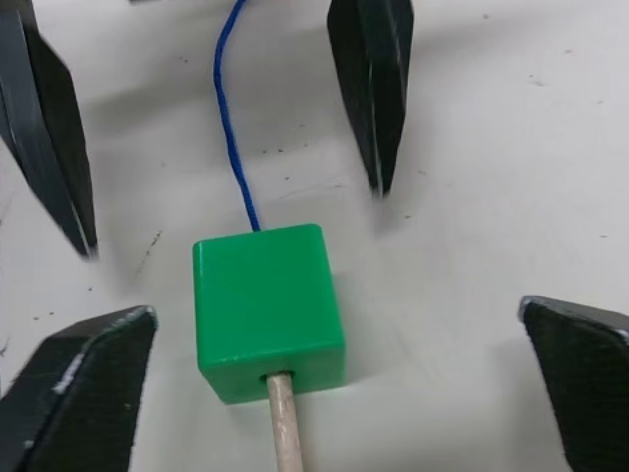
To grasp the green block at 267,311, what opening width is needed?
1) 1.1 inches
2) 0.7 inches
1) 1.1 inches
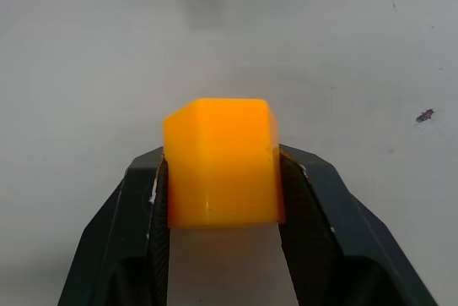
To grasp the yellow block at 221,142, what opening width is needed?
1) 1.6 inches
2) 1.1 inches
2) 1.1 inches
